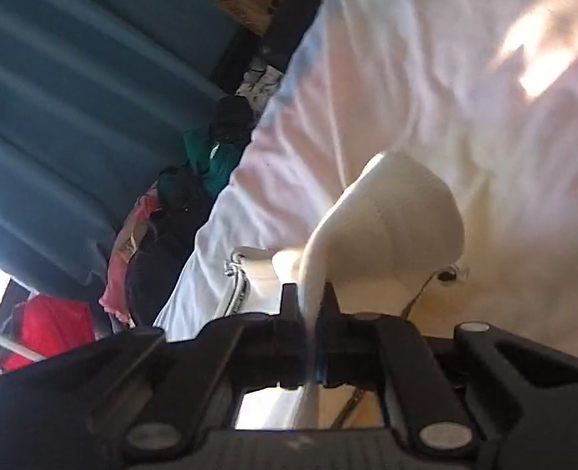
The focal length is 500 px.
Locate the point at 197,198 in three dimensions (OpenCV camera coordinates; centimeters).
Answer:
(-23.7, -9.2, 128.5)

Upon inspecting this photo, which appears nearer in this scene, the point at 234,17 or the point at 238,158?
the point at 238,158

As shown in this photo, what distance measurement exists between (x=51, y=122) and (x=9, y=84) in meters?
0.21

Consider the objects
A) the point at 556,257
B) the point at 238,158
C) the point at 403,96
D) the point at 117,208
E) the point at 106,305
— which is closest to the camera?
the point at 556,257

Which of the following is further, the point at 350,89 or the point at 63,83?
the point at 63,83

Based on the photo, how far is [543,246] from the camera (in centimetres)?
24.6

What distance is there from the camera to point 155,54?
1.61 metres

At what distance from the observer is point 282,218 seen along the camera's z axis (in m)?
0.54

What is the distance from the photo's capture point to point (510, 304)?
0.25 metres

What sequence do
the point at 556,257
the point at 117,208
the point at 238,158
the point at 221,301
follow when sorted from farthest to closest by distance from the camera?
the point at 117,208, the point at 238,158, the point at 221,301, the point at 556,257

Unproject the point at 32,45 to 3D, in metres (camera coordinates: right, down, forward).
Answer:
(-0.900, -0.632, 1.480)

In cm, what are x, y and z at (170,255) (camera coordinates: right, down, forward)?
(-28.7, 5.2, 119.3)

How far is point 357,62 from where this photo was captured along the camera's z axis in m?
0.54

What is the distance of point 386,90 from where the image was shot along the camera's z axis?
1.550 ft

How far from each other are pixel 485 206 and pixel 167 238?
3.262 ft

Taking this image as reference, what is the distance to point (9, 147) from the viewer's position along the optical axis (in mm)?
1490

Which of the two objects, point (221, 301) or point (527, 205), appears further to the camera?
point (221, 301)

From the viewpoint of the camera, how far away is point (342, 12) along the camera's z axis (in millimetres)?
640

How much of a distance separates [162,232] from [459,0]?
0.95 meters

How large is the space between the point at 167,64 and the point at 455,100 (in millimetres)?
1463

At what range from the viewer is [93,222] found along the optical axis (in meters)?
1.60

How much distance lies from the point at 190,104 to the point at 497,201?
60.86 inches

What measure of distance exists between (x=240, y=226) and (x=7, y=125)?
1.30 meters
